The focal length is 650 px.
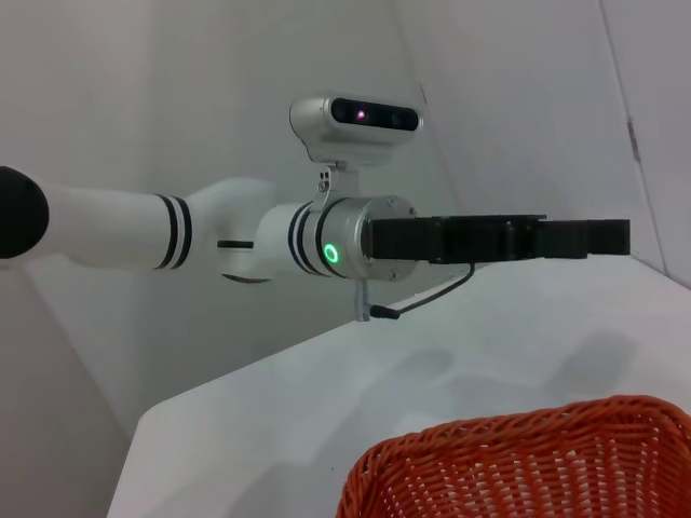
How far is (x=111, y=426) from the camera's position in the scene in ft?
5.962

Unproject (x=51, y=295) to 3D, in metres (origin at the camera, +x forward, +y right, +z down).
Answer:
(1.640, -0.750, 0.086)

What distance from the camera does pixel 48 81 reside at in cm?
136.9

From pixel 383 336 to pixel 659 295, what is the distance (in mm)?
290

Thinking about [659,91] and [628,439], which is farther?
[659,91]

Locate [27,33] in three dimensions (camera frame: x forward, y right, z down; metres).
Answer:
(1.329, -0.655, -0.457)

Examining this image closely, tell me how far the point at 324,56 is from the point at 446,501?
3.766 feet

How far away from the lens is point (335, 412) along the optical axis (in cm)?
64.5

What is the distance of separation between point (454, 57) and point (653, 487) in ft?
2.593

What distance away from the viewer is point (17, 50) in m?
1.340

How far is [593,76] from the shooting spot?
63.0 cm

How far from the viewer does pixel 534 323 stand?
0.653 m

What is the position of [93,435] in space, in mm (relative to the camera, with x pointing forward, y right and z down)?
(1744, -686, 463)

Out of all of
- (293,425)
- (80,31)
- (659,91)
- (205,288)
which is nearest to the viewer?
(659,91)

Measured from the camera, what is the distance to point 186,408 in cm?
77.8

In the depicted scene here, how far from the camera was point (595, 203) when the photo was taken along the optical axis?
73.9 centimetres

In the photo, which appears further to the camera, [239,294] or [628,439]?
[239,294]

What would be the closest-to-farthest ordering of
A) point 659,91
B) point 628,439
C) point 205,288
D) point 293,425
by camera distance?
point 628,439, point 659,91, point 293,425, point 205,288

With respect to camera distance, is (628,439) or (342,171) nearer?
(628,439)

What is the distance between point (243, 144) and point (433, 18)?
0.563 m

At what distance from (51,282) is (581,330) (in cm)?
139.5

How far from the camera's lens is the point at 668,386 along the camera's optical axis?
1.639 ft

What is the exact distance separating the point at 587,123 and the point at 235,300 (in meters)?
1.138
